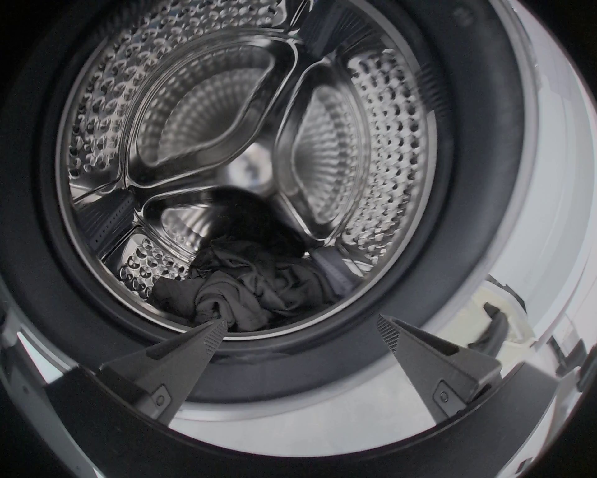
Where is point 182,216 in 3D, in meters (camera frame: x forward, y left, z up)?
(0.288, 0.240, 0.047)

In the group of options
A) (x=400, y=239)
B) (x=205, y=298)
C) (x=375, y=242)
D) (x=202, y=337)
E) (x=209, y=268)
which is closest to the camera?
(x=202, y=337)

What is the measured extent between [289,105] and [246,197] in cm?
17.9

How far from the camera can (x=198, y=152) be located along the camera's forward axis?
225mm

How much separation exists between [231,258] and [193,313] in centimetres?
10.3

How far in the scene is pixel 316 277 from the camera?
28.0cm

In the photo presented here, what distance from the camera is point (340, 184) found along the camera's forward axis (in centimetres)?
33.1

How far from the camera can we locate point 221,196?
280 millimetres

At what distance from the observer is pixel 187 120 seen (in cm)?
20.7

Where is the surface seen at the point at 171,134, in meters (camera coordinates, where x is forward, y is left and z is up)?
(0.208, 0.225, 0.186)

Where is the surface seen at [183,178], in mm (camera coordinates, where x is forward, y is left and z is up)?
(242, 207, 109)

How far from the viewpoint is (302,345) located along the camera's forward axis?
16.7cm

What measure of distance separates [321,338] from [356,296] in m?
0.064

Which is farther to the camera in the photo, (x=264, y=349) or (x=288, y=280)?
(x=288, y=280)

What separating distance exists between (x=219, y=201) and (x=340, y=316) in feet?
0.922

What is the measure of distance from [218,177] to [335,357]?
316 mm

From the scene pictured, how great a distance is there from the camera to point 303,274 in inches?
10.99

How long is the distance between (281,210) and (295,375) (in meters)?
0.274

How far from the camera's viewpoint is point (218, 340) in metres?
0.083

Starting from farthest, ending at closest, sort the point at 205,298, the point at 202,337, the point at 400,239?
the point at 205,298
the point at 400,239
the point at 202,337

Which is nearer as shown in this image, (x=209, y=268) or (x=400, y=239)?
(x=400, y=239)

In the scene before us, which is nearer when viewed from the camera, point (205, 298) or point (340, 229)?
point (205, 298)

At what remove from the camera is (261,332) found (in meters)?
0.174
